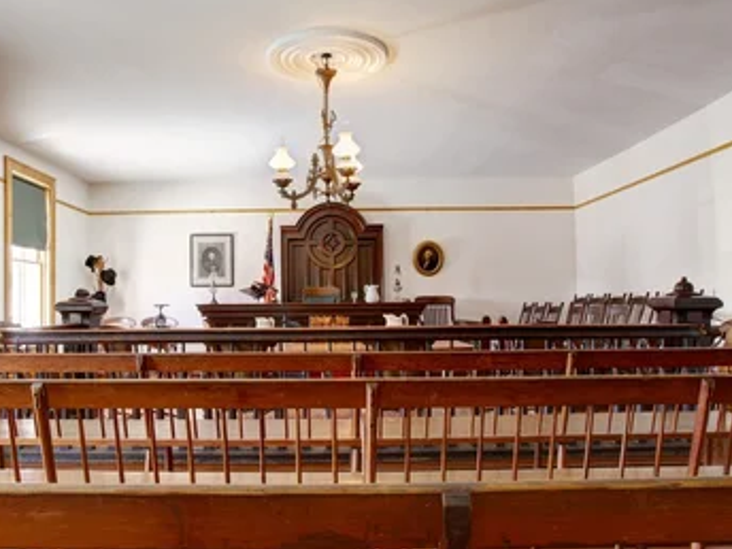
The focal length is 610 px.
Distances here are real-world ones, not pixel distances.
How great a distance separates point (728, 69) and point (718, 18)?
46.3 inches

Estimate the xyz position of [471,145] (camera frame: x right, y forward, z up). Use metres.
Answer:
(1.26, 7.60, 1.55)

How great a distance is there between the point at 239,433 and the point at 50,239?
260 inches

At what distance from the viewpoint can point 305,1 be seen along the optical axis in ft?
12.7

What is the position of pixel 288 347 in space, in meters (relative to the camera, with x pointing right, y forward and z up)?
(-0.67, 5.09, -0.63)

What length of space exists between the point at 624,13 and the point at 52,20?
148 inches

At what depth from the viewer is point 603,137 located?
736 cm

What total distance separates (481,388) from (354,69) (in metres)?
3.86

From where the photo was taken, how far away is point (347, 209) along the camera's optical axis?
30.0 ft

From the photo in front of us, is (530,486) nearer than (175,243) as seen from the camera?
Yes

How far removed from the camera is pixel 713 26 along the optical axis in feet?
14.7

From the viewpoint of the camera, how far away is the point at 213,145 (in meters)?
7.37

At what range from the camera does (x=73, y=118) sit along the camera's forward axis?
20.0 feet

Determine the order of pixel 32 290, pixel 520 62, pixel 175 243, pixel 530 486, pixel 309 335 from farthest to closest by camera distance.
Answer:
pixel 175 243 > pixel 32 290 > pixel 520 62 > pixel 309 335 > pixel 530 486

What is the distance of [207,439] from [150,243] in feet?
24.8

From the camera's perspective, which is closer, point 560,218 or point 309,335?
point 309,335

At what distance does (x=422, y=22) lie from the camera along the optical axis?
13.8ft

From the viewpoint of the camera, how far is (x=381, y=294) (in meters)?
9.38

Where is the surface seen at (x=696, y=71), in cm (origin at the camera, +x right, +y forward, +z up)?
(273, 536, 168)

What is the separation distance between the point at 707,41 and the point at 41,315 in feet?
25.4

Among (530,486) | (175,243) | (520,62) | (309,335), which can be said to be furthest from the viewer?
(175,243)

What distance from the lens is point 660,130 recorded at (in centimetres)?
715

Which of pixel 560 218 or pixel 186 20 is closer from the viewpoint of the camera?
pixel 186 20
